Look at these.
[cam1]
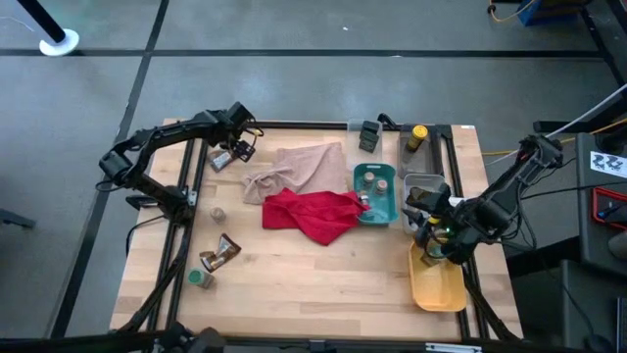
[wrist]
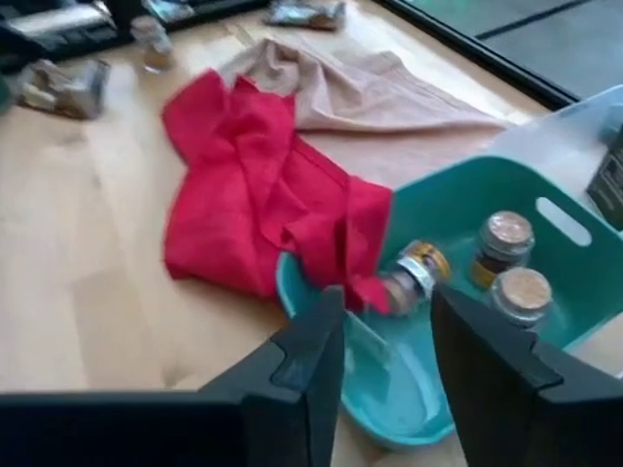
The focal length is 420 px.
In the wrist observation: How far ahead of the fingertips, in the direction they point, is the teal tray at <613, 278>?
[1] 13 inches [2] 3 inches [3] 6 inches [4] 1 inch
[3] 6 inches

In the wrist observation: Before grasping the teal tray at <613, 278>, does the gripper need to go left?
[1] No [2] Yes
[1] No

